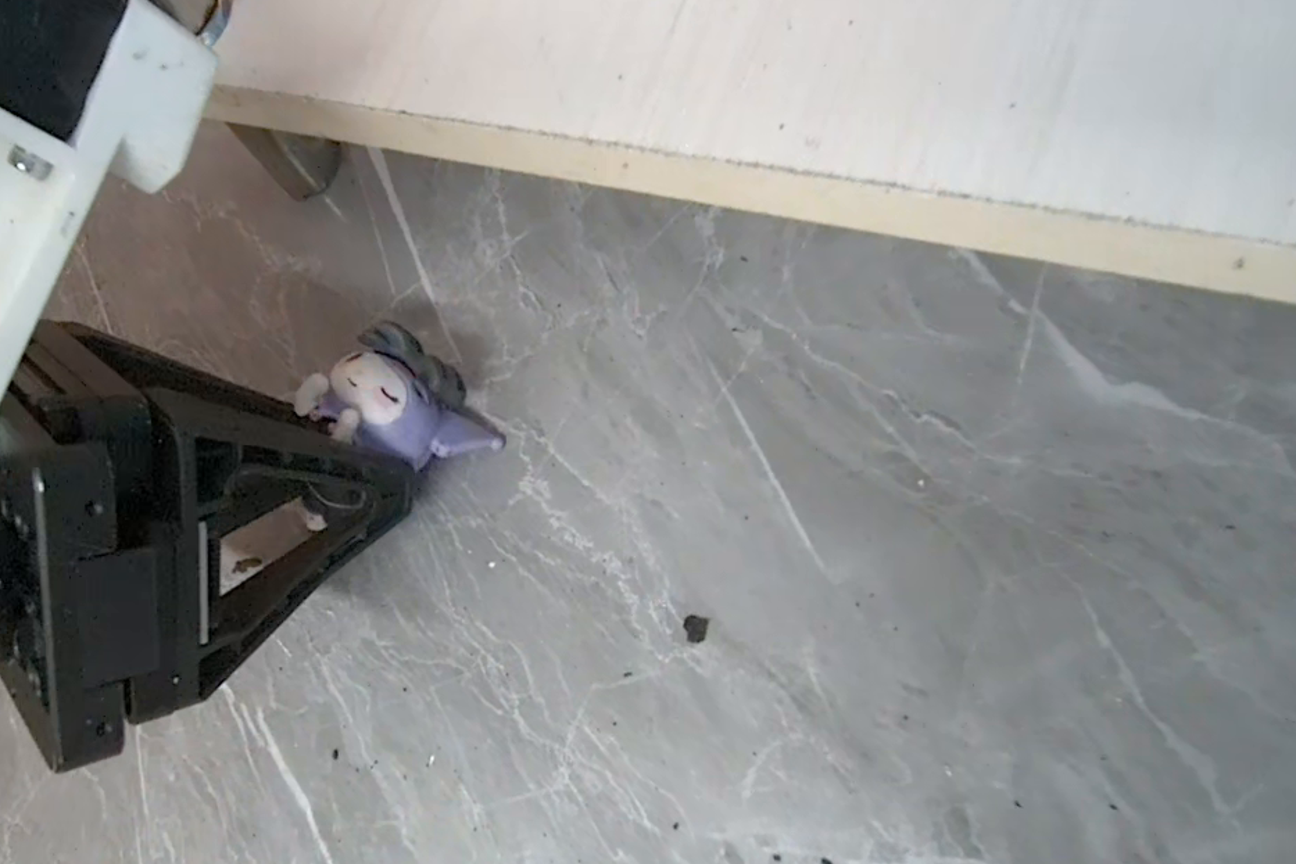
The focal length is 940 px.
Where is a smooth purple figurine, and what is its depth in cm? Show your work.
Pixel: (387, 391)
Endpoints: (376, 449), (443, 362)
Span in the image = √((443 − 376)² + (449 − 362)²) = 110 px
Actual span ≈ 3.1 cm
Distance from the camera = focal length × actual span / span in the image = 940 × 3.1 / 110 = 26.5 cm
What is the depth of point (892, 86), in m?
0.19
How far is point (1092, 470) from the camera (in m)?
0.22
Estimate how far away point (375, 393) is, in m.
0.26
